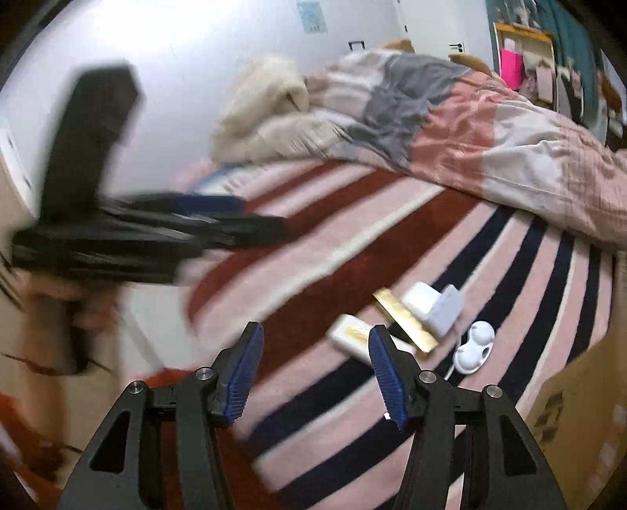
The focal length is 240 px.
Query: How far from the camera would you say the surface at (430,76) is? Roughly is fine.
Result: Seen from the camera, the surface at (430,76) lies at a depth of 0.40 m.
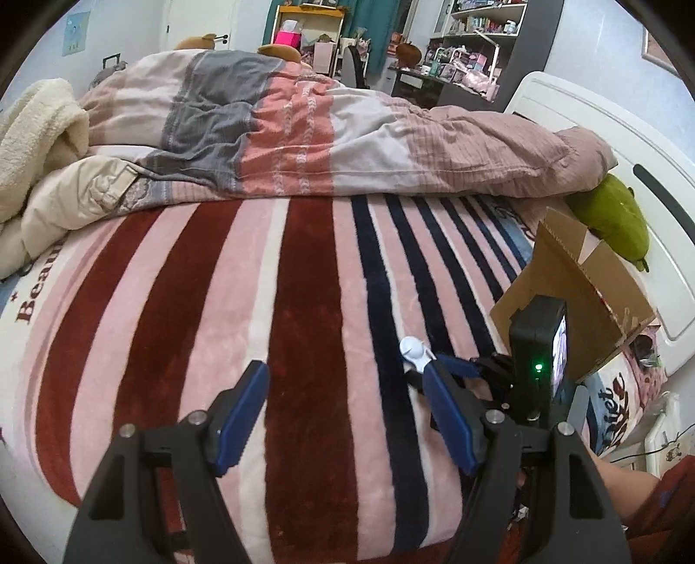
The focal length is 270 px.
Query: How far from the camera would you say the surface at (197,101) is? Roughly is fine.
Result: Seen from the camera, the surface at (197,101) lies at a depth of 0.36 m.
